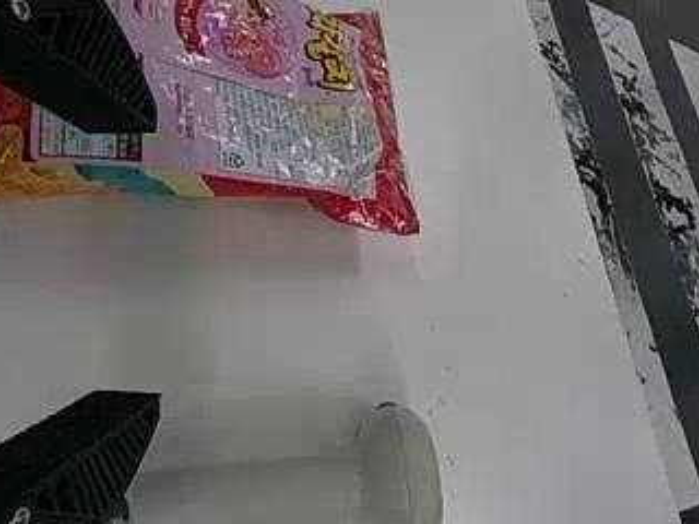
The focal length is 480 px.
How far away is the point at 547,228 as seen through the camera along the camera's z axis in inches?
16.41

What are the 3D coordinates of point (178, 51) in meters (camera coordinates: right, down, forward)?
(-0.086, -0.106, 0.233)

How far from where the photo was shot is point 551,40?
83.13 inches

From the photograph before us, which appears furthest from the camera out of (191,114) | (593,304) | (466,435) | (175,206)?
(593,304)

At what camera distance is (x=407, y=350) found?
30.7 cm

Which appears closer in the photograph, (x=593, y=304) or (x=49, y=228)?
(x=49, y=228)

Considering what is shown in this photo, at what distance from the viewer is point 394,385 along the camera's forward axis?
0.29m

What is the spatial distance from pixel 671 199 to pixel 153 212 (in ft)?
8.09

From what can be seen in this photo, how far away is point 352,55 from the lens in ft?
1.01

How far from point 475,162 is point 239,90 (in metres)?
0.22

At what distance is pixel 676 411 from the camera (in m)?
1.66

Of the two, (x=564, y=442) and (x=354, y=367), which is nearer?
(x=354, y=367)

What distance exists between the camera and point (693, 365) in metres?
1.81

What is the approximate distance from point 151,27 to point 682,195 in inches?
101.26

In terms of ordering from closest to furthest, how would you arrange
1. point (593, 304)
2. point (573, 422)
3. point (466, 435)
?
point (466, 435), point (573, 422), point (593, 304)

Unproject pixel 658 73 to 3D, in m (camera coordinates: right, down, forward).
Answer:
(1.641, -1.006, 2.546)

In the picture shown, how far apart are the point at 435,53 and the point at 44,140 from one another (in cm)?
33.6

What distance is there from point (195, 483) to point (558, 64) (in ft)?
7.54

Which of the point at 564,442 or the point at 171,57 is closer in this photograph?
the point at 171,57

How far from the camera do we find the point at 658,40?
2.69 m

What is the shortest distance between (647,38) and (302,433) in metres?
3.19

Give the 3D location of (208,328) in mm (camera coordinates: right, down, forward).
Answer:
(-75, 35, 250)

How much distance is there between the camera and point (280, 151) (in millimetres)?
248
